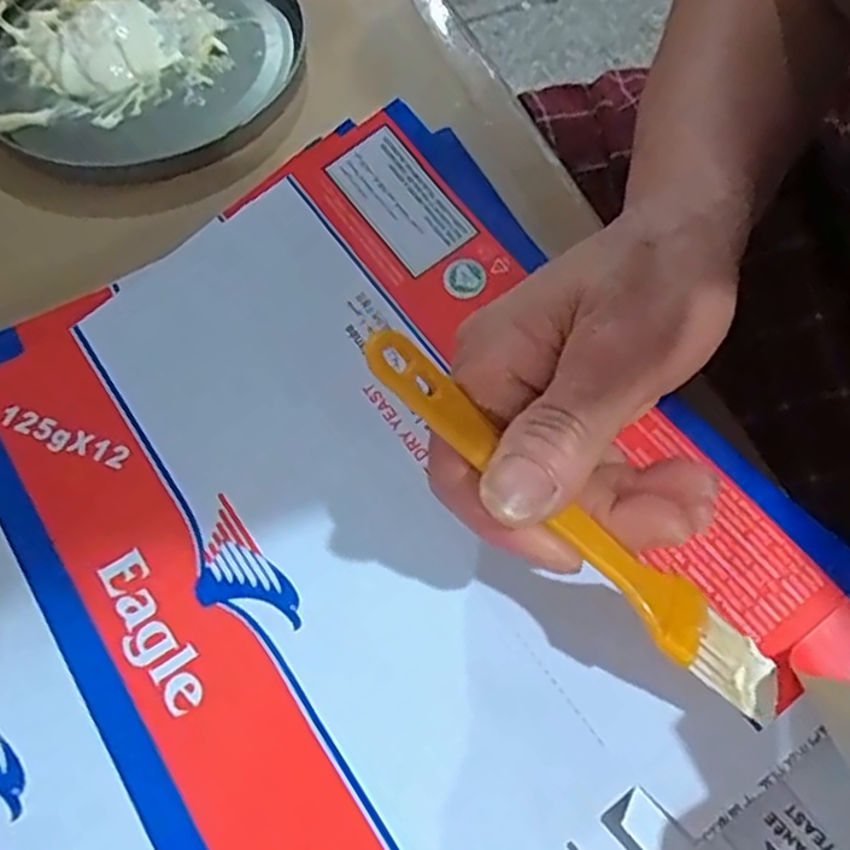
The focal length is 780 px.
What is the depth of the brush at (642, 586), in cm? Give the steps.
Edge pixels: (375, 329), (774, 710)
Physical size across the view ≈ 14.0 cm
Apparent size = sqrt((774 - 375)^2 + (710 - 329)^2) = 552 px
Distance = focal length * physical size / apparent size = 780 * 14.0 / 552 = 19.8 cm
